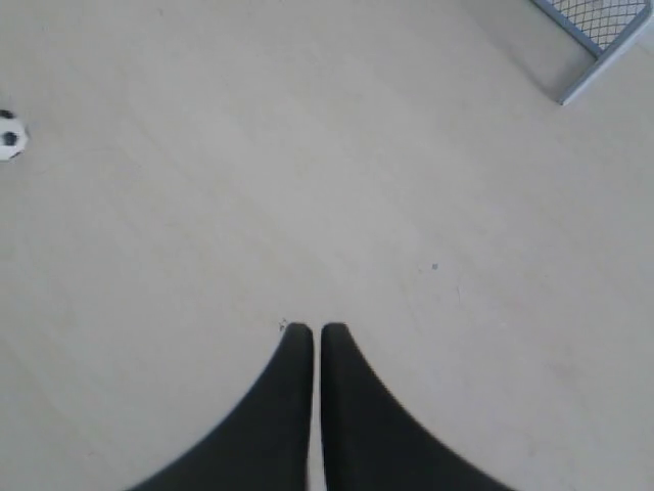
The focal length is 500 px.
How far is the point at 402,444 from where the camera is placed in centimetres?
7.0

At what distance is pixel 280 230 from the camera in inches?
15.14

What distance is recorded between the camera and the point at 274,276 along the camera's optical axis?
0.369 meters

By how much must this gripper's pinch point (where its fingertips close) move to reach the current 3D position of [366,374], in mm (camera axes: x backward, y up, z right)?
(28, 5, 8)

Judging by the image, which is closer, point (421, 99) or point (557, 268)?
point (557, 268)

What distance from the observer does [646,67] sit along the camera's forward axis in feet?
1.772

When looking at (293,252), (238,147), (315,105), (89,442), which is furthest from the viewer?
(315,105)

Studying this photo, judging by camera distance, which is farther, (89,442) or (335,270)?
(335,270)

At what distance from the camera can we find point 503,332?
0.383 metres

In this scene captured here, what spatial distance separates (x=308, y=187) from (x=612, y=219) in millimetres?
270

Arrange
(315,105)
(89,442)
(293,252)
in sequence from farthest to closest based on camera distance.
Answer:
(315,105)
(293,252)
(89,442)

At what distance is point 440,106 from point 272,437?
17.01 inches

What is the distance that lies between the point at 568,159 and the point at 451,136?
4.45 inches

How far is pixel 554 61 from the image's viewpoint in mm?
516

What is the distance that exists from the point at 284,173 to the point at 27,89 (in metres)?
0.208

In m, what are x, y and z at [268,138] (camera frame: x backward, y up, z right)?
(-0.416, 0.071, -0.047)

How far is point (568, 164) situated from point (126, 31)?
16.06 inches

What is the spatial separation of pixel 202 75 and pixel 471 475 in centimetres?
41.8

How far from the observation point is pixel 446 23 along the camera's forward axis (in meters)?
0.512

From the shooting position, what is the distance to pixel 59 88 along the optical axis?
39.9 cm

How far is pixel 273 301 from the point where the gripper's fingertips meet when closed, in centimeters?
24.6

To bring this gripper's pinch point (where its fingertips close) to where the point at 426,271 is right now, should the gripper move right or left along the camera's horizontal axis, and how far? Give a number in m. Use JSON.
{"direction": "right", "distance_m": 0.079}

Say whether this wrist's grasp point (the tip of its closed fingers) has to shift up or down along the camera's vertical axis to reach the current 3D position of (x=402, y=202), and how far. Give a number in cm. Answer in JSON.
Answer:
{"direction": "up", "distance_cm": 5.1}

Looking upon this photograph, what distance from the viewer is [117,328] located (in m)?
0.335

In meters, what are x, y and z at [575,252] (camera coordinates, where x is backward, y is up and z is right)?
(-0.425, -0.023, 0.209)

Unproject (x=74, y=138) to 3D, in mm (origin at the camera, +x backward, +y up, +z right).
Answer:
(-384, 65, -190)

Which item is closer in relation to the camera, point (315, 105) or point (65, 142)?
point (65, 142)
